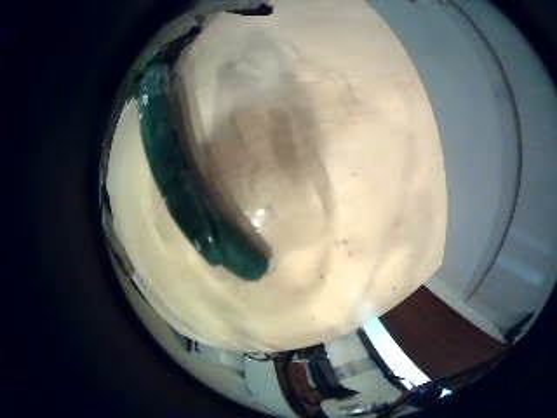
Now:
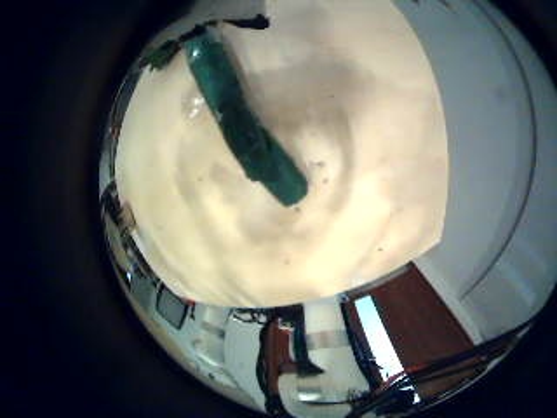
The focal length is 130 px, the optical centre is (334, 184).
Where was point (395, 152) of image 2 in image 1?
[404, 215]
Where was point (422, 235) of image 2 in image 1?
[426, 267]
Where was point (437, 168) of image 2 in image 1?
[436, 213]
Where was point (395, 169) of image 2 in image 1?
[404, 228]
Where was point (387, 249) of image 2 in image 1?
[398, 287]
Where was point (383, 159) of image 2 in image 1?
[395, 224]
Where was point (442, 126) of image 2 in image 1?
[439, 177]
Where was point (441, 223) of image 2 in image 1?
[441, 252]
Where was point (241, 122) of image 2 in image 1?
moved
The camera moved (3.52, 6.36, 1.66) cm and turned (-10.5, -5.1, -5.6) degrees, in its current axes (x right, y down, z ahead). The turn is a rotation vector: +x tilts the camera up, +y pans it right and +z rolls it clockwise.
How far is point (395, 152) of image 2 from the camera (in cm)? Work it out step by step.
Match in image 1: (404, 215)
Lens distortion: too large to triangulate
Depth ≈ 14.9 cm
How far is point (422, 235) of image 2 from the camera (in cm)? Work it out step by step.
Match in image 1: (426, 267)
Lens distortion: too large to triangulate
Depth ≈ 22.5 cm
